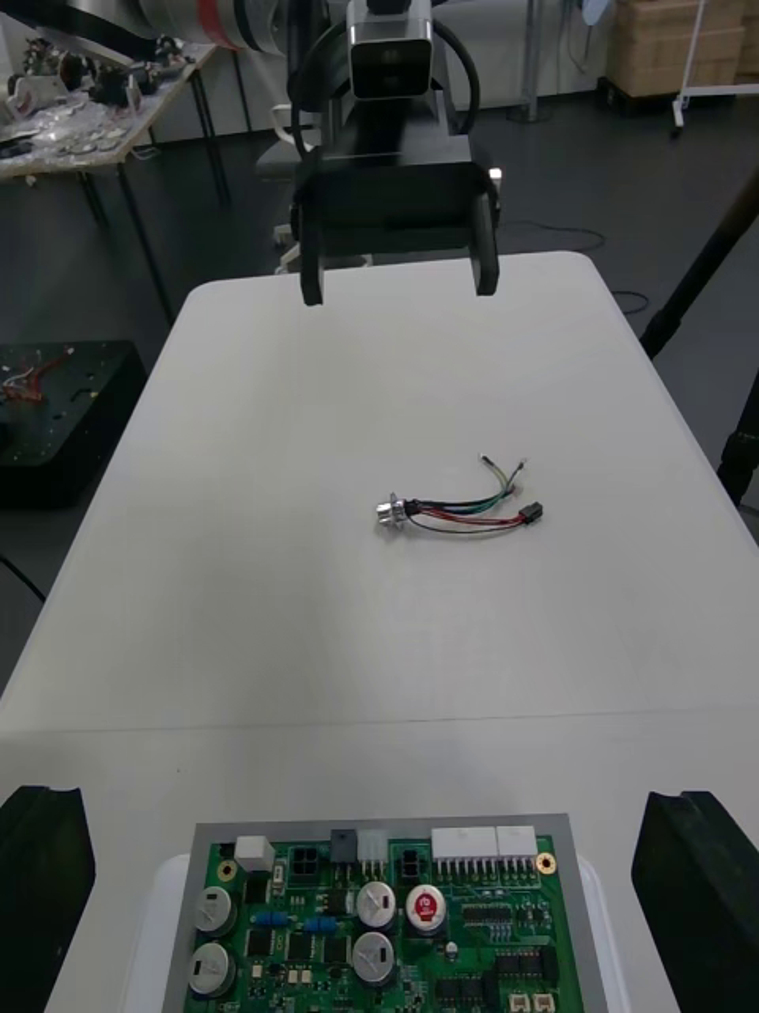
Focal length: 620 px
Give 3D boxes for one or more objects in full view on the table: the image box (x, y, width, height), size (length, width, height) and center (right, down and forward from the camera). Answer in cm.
- wire harness connector: [376, 454, 166, 81]; [16.9, 6.9, 2.5]; [8.3, -0.6, 66.8] cm

